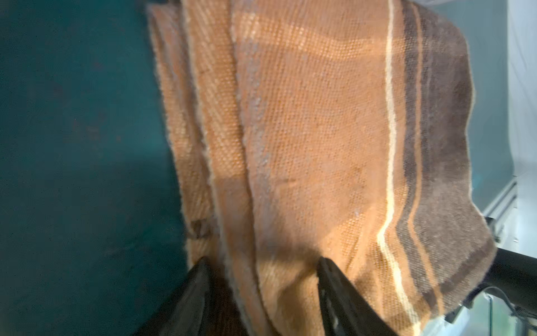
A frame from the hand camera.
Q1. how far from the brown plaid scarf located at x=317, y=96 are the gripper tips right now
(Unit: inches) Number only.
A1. 3

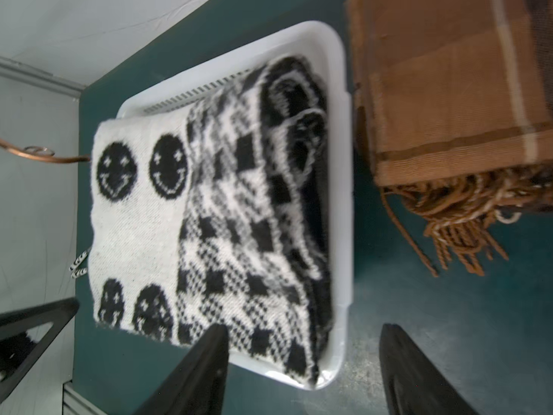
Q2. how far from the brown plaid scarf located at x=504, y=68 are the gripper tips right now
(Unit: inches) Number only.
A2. 9

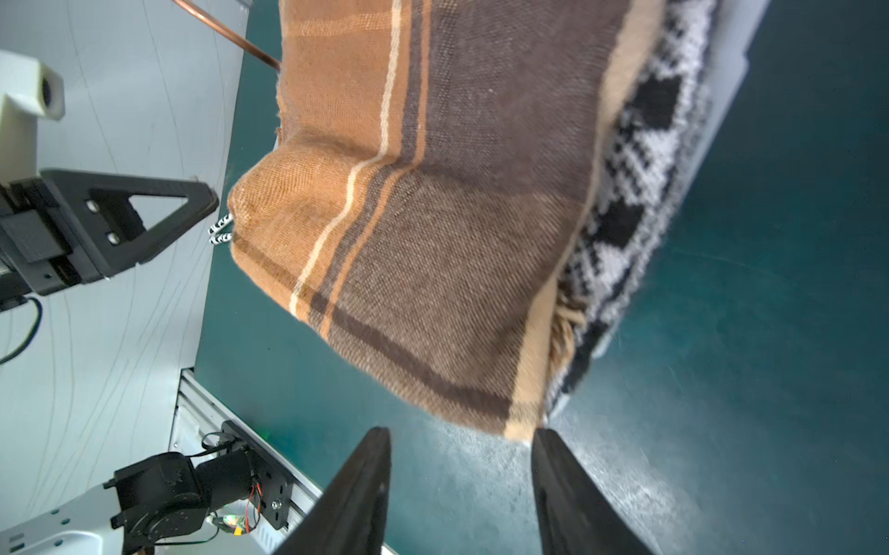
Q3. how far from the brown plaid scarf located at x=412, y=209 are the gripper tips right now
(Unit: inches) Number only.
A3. 4

